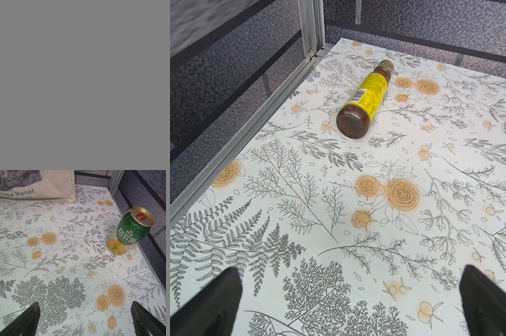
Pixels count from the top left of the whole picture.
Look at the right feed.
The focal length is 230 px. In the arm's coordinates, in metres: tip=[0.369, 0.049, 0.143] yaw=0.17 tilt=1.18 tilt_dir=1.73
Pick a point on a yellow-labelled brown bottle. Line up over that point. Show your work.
Yellow-labelled brown bottle: at (364, 102)
Where the gripper would land: (343, 314)
Error right in the image ≈ 0.025 m
Error up in the image ≈ 0.205 m
Image right, in the arm's axes = (cos(yaw), sin(yaw)) = (cos(0.17), sin(0.17)) = (0.986, 0.169)
Image up, in the arm's axes = (-sin(yaw), cos(yaw)) = (-0.169, 0.986)
Move = error right · image right + error up · image up = 0.025 · (0.986, 0.169) + 0.205 · (-0.169, 0.986) = (-0.010, 0.206) m
New position = tip + move = (0.369, 0.049) + (-0.010, 0.206) = (0.359, 0.255) m
Distance to move = √((-0.010)² + 0.206²) = 0.206 m
Lined up to begin with (within 0.02 m)? 0.206 ≥ 0.02, so no
